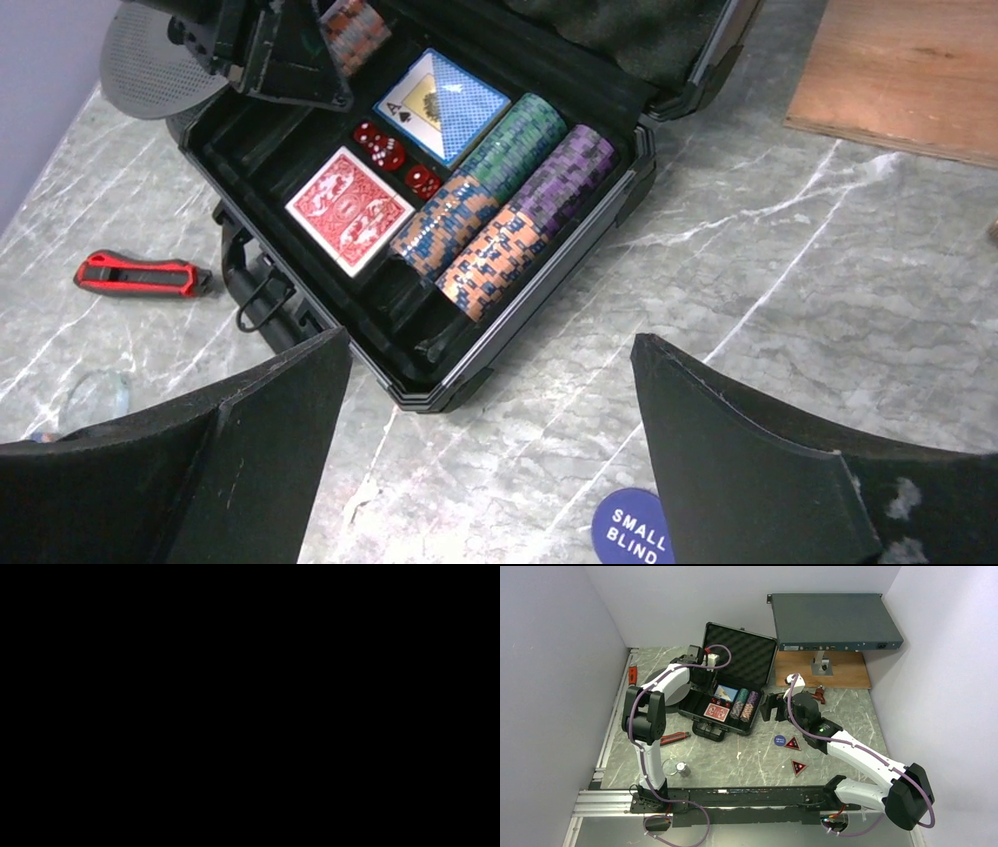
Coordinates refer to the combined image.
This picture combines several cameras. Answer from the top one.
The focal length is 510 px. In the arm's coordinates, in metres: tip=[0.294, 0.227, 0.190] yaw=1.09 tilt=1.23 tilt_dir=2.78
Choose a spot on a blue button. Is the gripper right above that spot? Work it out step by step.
Blue button: pixel (628, 533)
Going straight down, the gripper lands at: (589, 405)
Error right in the image: about 0.018 m
Error up in the image: about -0.069 m
Image right, in the arm's axes = (cos(yaw), sin(yaw)) = (cos(1.09), sin(1.09)) = (0.462, 0.887)
Image up, in the arm's axes = (-sin(yaw), cos(yaw)) = (-0.887, 0.462)
Move = error right * image right + error up * image up = 0.018 * (0.462, 0.887) + (-0.069) * (-0.887, 0.462) = (0.070, -0.016) m
Target = tip + move = (0.294, 0.227) + (0.070, -0.016) = (0.364, 0.211) m
Distance to move = sqrt(0.070^2 + (-0.016)^2) = 0.072 m
Lined up (within 0.02 m)? 0.072 >= 0.02, so no
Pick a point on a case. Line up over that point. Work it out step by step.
Case: pixel (553, 276)
Going straight down, the gripper lands at: (589, 405)
Error right in the image: about -0.010 m
Error up in the image: about 0.069 m
Image right, in the arm's axes = (cos(yaw), sin(yaw)) = (cos(1.09), sin(1.09)) = (0.462, 0.887)
Image up, in the arm's axes = (-sin(yaw), cos(yaw)) = (-0.887, 0.462)
Move = error right * image right + error up * image up = -0.010 * (0.462, 0.887) + 0.069 * (-0.887, 0.462) = (-0.066, 0.023) m
Target = tip + move = (0.294, 0.227) + (-0.066, 0.023) = (0.228, 0.250) m
Distance to move = sqrt((-0.066)^2 + 0.023^2) = 0.070 m
Lined up before moving (within 0.02 m)? 0.070 >= 0.02, so no
